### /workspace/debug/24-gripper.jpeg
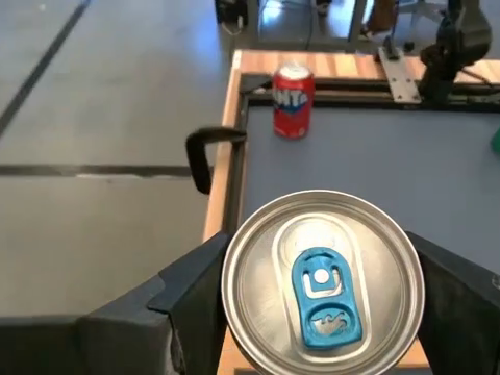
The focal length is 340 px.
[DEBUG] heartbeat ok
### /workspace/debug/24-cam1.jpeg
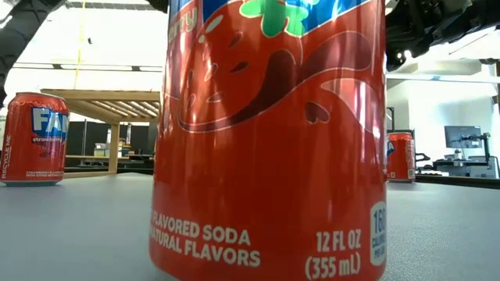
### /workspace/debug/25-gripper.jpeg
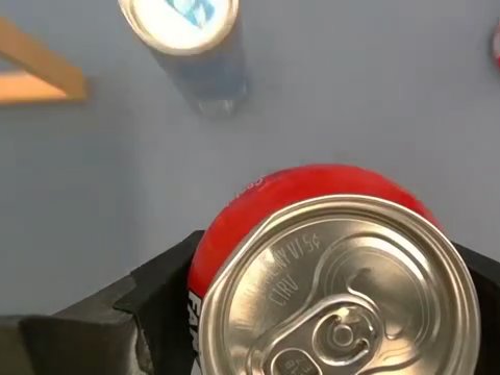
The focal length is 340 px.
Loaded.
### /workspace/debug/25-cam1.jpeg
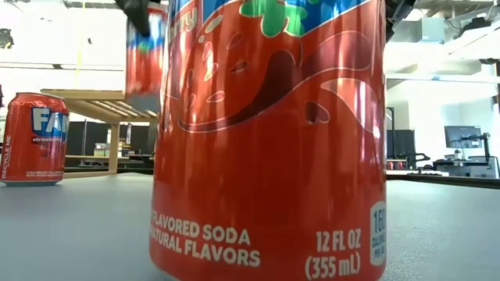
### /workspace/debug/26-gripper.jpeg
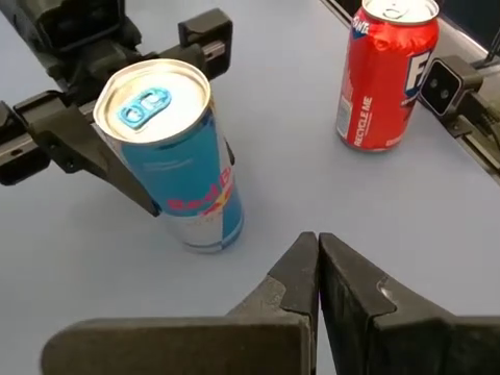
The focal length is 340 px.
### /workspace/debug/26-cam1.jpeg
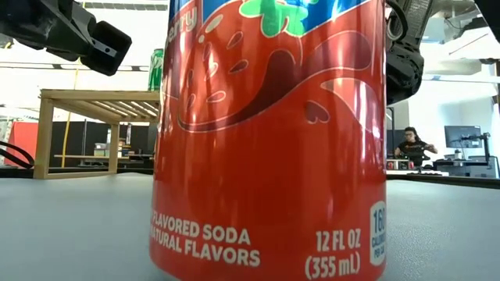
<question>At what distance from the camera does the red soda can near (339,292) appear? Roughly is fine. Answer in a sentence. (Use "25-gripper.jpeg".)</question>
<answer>Relative to the camera, the red soda can near (339,292) sits at a depth of 7 cm.</answer>
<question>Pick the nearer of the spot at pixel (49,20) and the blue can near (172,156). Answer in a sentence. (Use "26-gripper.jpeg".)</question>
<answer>Of the spot at pixel (49,20) and the blue can near (172,156), the camera is closer to the blue can near (172,156).</answer>
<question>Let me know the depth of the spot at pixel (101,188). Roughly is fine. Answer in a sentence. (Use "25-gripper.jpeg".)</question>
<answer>The estimated depth of the spot at pixel (101,188) from the camera is 29 cm.</answer>
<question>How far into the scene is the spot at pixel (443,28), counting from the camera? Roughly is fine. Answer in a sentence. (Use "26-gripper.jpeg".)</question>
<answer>Seen from the camera, the spot at pixel (443,28) lies at a depth of 201 cm.</answer>
